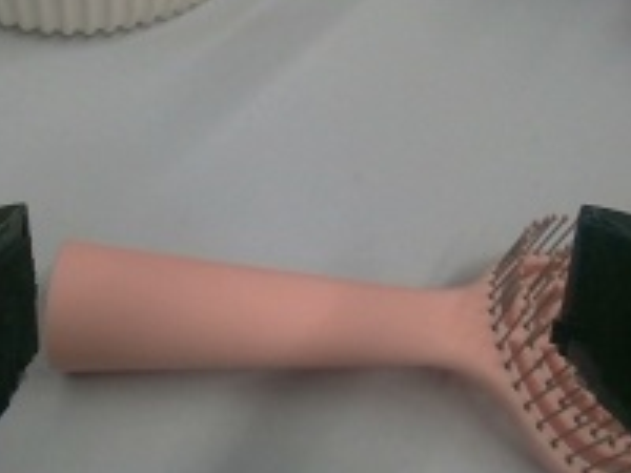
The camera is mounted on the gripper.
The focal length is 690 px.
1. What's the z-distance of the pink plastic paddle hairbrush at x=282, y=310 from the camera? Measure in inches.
Looking through the camera, the pink plastic paddle hairbrush at x=282, y=310 is about 6.4in away.
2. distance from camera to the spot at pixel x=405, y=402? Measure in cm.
Relative to the camera, the spot at pixel x=405, y=402 sits at a depth of 18.4cm.
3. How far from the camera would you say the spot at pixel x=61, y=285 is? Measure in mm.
The spot at pixel x=61, y=285 is at a depth of 149mm.
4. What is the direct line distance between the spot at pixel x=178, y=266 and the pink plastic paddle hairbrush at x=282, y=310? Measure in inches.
Measured point to point, the spot at pixel x=178, y=266 and the pink plastic paddle hairbrush at x=282, y=310 are 1.1in apart.
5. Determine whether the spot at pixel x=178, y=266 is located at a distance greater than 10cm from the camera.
Yes.
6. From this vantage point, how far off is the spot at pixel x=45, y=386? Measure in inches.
The distance from the camera to the spot at pixel x=45, y=386 is 6.4in.
